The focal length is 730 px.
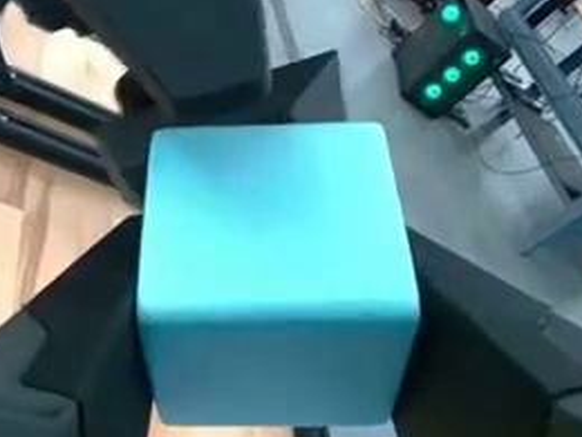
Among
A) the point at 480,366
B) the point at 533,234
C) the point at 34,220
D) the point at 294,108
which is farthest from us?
the point at 533,234

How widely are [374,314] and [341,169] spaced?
1.7 cm

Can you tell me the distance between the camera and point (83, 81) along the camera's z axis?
2.122 ft

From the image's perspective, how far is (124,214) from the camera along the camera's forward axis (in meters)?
0.59

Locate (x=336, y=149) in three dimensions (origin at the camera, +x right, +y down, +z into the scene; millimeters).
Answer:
(5, -8, 87)

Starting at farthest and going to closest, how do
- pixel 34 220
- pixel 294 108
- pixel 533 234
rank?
pixel 533 234, pixel 34 220, pixel 294 108

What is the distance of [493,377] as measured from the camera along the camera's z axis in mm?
70

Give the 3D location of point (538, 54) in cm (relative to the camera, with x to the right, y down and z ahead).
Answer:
(119.9, -81.3, 371.8)

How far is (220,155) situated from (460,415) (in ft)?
0.12

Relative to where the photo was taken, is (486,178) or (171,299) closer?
(171,299)

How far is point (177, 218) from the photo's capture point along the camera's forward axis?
0.08 metres

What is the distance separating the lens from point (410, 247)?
0.10 meters

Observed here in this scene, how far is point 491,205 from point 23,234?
3.24 meters

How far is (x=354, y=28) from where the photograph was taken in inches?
149.14

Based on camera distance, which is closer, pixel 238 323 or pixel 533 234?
pixel 238 323

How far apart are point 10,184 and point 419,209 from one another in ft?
8.53

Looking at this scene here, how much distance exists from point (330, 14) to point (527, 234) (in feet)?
4.62

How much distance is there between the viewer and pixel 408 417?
8.7 cm

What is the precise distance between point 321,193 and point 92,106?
56.7 cm

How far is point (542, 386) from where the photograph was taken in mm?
68

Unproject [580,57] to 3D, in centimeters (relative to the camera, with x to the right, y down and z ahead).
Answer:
(152.5, -87.1, 406.5)

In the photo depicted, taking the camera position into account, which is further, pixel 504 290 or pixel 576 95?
pixel 576 95

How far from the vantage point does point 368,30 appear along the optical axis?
3897mm
